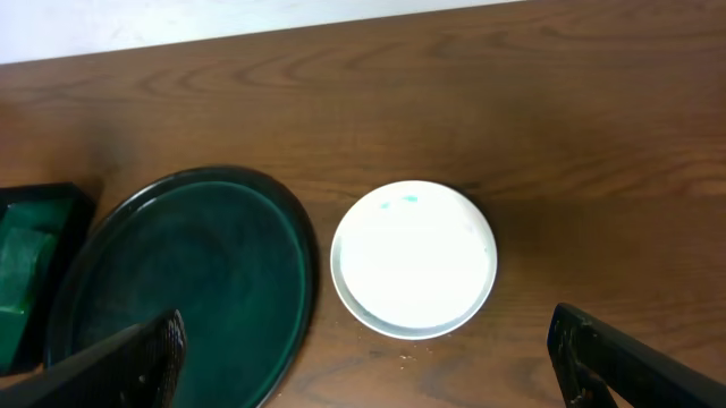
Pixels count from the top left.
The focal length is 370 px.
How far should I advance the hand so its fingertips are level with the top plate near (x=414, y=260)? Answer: 0.291 m
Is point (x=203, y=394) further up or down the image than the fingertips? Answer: down
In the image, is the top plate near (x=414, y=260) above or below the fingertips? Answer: above
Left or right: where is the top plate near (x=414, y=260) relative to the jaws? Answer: right
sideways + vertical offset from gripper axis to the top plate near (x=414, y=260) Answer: right: 0.062 m / down: 0.168 m
